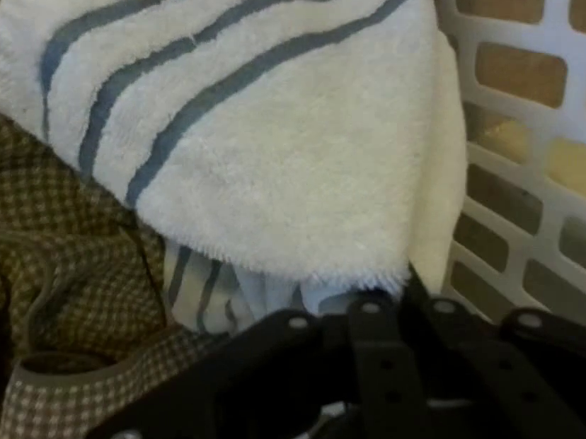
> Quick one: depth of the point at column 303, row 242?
I'd say 14.8 cm.
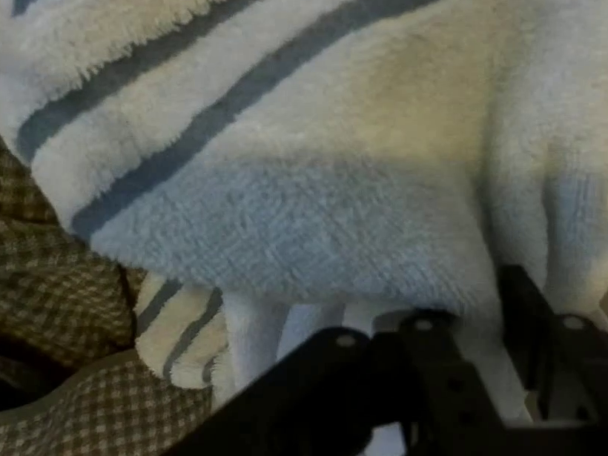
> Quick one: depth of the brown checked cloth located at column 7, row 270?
I'd say 22.5 cm.
